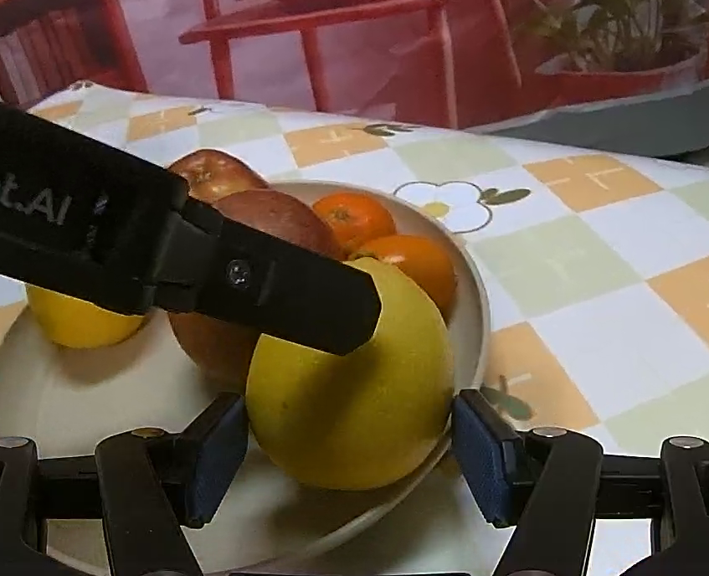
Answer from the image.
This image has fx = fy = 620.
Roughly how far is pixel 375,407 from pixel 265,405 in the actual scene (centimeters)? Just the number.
2.5

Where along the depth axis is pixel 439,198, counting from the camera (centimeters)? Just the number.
31.6

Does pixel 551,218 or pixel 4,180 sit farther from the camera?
pixel 551,218

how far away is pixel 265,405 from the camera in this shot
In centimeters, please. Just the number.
13.8

